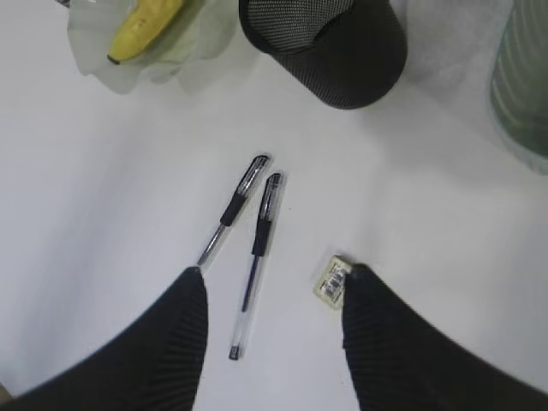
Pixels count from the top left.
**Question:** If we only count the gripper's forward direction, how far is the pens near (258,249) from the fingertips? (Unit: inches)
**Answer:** approximately 7.5 in

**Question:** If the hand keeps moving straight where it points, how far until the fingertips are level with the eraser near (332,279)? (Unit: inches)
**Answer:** approximately 5.9 in

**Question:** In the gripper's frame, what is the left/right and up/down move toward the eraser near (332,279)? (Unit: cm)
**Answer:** right by 4.6 cm, down by 11.2 cm

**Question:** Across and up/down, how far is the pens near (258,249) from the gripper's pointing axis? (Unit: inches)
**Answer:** left by 0.3 in, down by 4.4 in

